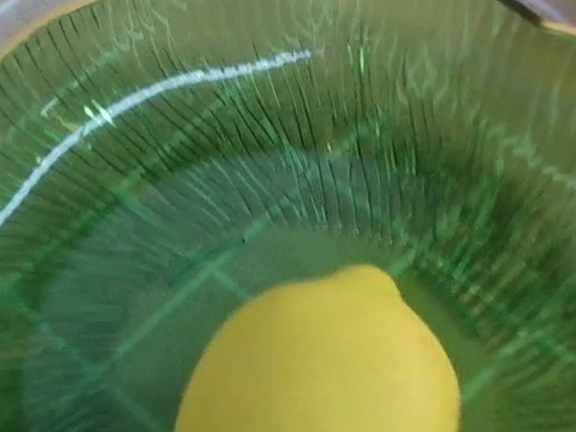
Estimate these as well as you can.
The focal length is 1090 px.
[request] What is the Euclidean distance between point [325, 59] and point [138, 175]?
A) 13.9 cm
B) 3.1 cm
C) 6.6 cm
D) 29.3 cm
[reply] C)
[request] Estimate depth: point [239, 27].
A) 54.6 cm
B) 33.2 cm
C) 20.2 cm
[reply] B)
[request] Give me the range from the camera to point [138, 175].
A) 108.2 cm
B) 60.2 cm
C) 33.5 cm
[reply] C)
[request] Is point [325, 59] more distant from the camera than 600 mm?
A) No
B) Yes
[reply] A)
